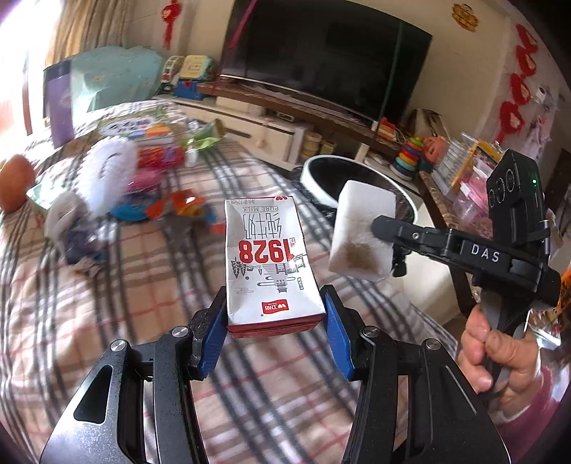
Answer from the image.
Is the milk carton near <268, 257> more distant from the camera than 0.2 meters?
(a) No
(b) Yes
(a)
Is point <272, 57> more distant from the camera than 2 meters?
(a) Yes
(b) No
(b)
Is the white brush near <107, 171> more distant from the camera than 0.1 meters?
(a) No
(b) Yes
(b)
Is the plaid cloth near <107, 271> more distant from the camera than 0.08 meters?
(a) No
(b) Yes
(b)
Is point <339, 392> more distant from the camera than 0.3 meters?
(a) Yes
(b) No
(b)
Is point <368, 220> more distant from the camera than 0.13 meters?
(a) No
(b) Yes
(b)
